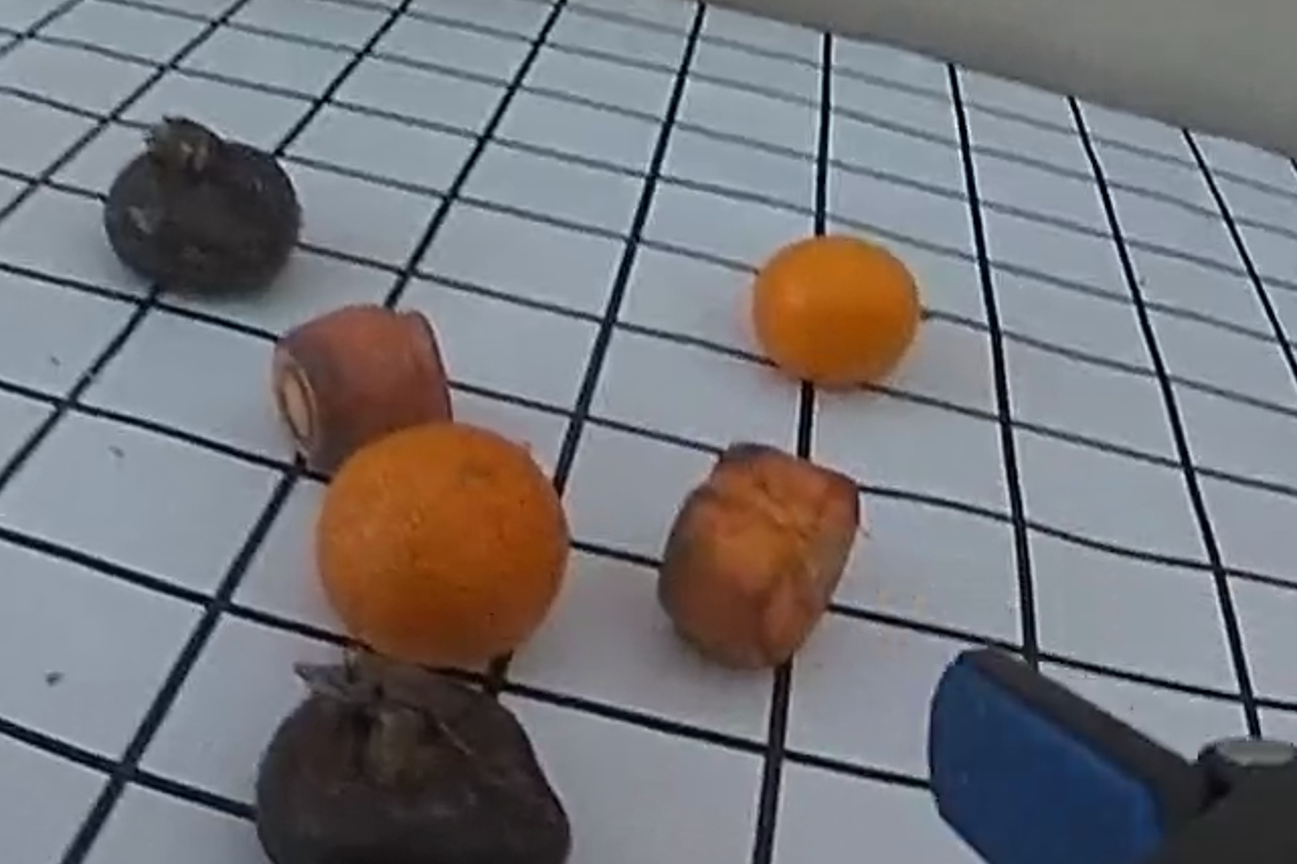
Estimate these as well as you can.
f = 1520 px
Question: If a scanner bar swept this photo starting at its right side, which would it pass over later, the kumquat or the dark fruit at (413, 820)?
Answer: the dark fruit

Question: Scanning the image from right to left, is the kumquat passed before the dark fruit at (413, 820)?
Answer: yes

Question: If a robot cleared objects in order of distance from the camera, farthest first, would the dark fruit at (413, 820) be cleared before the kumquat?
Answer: no

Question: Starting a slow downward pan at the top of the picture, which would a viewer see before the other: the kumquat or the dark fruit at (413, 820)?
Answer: the kumquat

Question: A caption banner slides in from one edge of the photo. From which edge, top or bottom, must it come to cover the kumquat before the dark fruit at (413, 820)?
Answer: top

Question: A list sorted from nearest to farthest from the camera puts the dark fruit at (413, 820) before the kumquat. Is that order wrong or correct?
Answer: correct

